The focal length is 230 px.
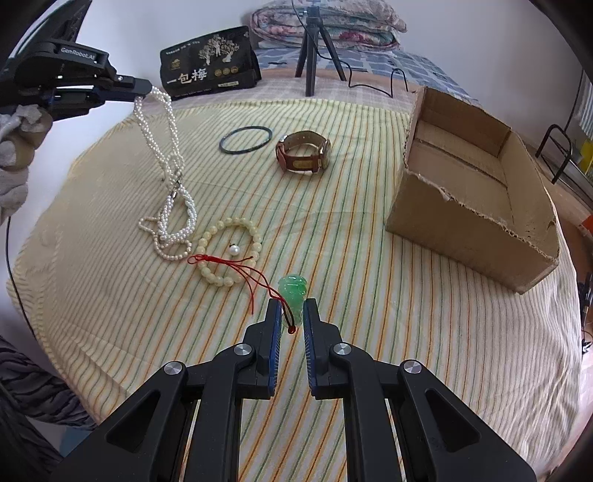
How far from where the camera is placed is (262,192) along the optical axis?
208 mm

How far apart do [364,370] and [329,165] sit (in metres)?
0.20

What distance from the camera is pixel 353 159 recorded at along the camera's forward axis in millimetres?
227

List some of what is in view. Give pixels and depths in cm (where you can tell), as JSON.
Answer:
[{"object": "brown leather watch", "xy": [304, 151]}, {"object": "black snack bag", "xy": [209, 72], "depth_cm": 36.7}, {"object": "cream bead bracelet", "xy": [230, 250]}, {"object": "necklace", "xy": [166, 148]}, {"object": "striped cloth", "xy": [371, 296], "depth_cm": 15.0}, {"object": "green jade pendant", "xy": [292, 290], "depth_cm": 13.7}]

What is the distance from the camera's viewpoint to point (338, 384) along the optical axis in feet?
0.21

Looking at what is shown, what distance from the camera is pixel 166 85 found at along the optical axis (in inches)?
15.02

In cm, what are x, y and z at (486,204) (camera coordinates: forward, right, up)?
(18.1, 21.4, 4.6)

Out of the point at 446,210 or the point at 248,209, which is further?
the point at 248,209

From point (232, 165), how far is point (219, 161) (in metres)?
0.02

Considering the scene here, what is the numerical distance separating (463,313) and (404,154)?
127 millimetres

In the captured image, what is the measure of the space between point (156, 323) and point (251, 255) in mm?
95

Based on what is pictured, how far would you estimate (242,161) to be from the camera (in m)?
0.24

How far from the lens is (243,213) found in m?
0.20

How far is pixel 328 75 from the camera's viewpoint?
420 millimetres

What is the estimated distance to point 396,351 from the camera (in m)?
0.13

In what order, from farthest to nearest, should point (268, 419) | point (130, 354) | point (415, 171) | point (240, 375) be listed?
point (415, 171)
point (130, 354)
point (268, 419)
point (240, 375)

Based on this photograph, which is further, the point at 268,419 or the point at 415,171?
the point at 415,171

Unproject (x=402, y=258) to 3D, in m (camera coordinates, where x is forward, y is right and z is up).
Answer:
(0.164, 0.087, -0.009)
